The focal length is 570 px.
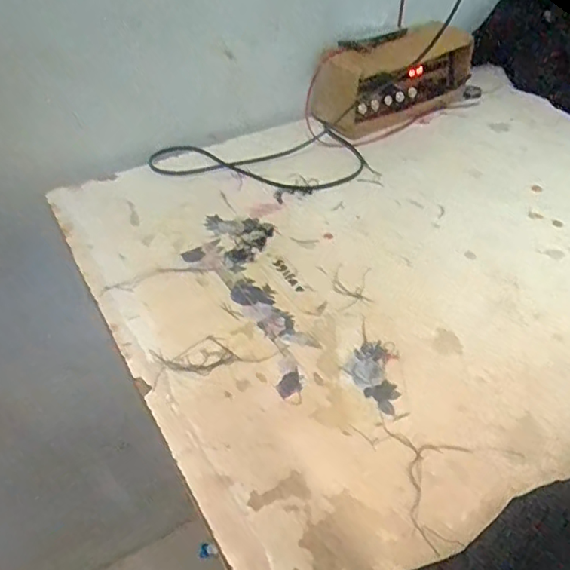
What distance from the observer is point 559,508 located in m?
0.287

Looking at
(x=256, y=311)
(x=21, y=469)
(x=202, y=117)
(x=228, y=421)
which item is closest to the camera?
(x=228, y=421)

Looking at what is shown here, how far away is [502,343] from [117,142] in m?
0.403

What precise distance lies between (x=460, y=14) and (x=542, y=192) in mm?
229

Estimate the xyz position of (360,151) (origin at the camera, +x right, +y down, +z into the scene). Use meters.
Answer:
(0.083, -0.146, 0.620)

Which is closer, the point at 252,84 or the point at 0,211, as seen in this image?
the point at 0,211

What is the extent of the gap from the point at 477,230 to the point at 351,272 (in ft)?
0.429

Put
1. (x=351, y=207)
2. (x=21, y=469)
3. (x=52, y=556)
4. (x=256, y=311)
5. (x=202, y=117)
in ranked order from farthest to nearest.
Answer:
(x=52, y=556), (x=21, y=469), (x=202, y=117), (x=351, y=207), (x=256, y=311)

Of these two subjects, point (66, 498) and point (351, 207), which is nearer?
point (351, 207)

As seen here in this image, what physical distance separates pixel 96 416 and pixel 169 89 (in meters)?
0.526

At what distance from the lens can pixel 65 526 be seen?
943mm

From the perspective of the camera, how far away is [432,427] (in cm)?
36.8

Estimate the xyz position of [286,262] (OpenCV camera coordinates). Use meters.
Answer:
(0.002, -0.019, 0.493)

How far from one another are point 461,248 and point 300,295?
0.494 feet

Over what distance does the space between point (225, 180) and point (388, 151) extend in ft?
0.596

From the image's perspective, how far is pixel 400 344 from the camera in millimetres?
421

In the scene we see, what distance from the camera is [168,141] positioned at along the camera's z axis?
24.28 inches

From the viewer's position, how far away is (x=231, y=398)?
394 mm

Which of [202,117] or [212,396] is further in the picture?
[202,117]

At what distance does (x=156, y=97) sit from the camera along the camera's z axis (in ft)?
1.823

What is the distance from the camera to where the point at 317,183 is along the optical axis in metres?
0.568

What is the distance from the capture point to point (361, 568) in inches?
12.11

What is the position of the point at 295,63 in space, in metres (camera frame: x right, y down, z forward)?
(0.013, -0.258, 0.663)
